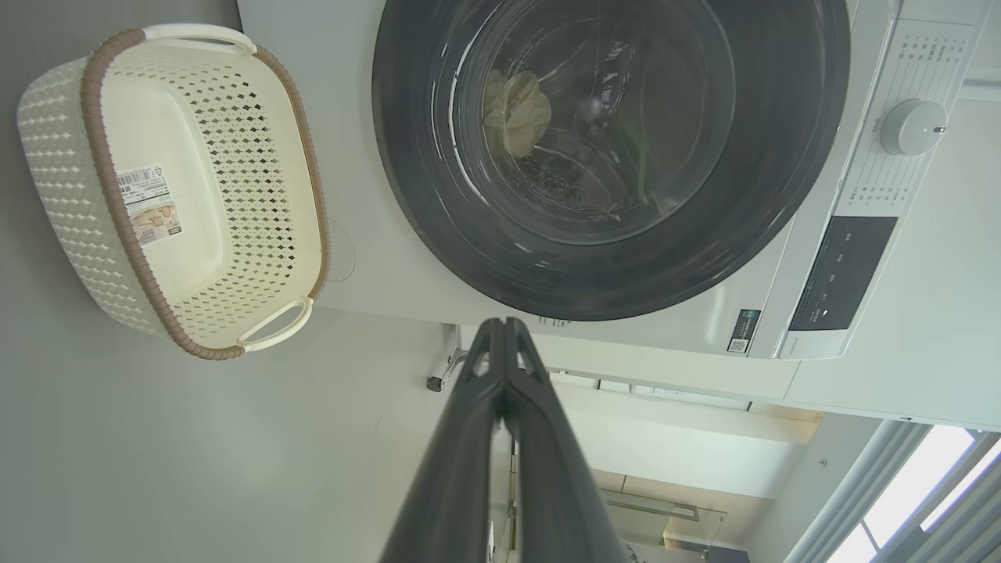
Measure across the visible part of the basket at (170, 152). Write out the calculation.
Real span: about 27.0 cm
Edges: (130, 30), (239, 355)
Apparent span = sqrt((239 - 130)^2 + (355 - 30)^2) = 343 px
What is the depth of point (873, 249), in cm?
41.5
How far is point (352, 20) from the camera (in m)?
0.424
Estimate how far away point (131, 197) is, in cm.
36.6
